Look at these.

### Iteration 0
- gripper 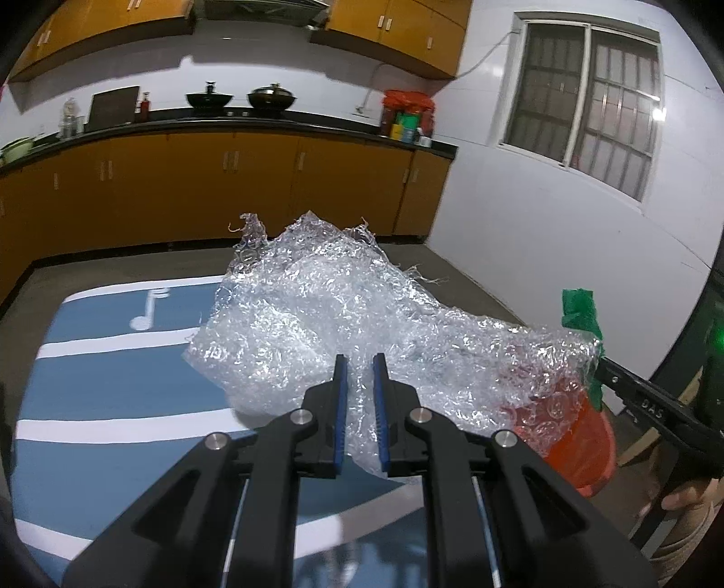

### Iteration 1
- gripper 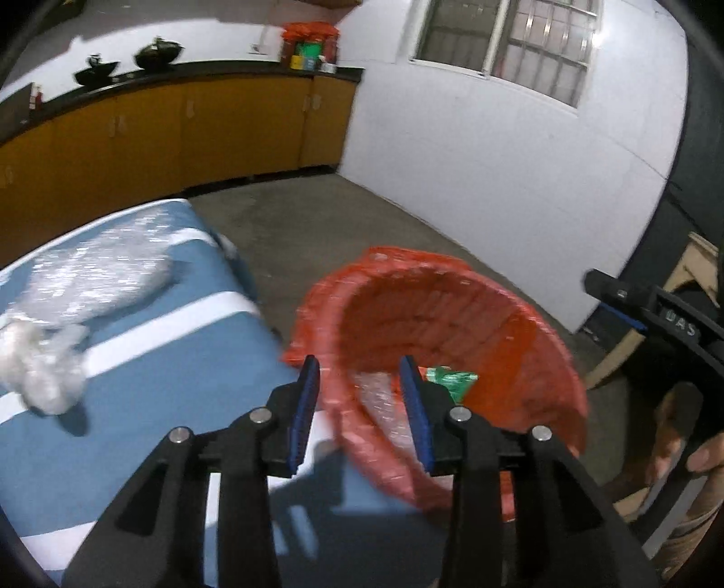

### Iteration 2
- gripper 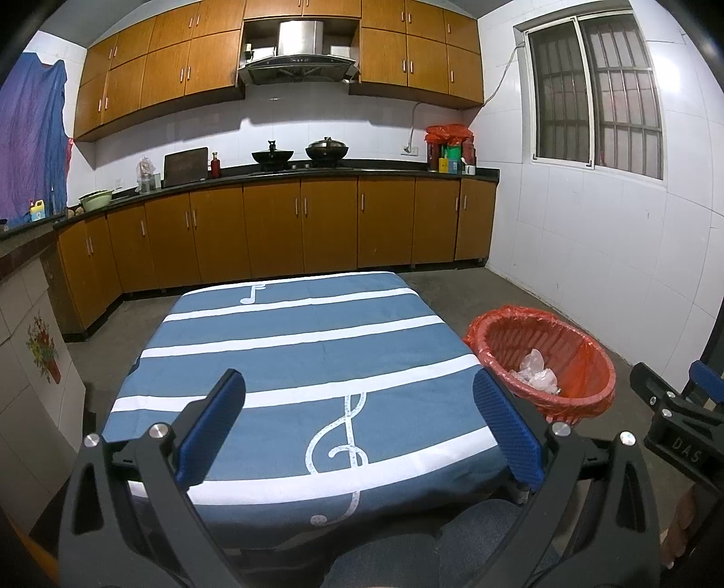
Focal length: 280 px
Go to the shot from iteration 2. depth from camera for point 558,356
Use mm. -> Point 558,356 sits 480 mm from the camera.
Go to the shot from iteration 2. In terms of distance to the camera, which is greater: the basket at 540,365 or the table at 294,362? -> Of the pair the basket at 540,365 and the table at 294,362, the one farther out is the basket.
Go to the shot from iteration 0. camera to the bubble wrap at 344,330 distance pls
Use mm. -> The scene depth at the bubble wrap at 344,330 is 128 mm.
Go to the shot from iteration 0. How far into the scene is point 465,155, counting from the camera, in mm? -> From the look of it, point 465,155 is 1770 mm from the camera.
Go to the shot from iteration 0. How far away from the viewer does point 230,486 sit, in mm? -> The range from the camera to point 230,486 is 55 mm.
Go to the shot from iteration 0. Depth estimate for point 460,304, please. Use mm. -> Looking through the camera, point 460,304 is about 1575 mm away.
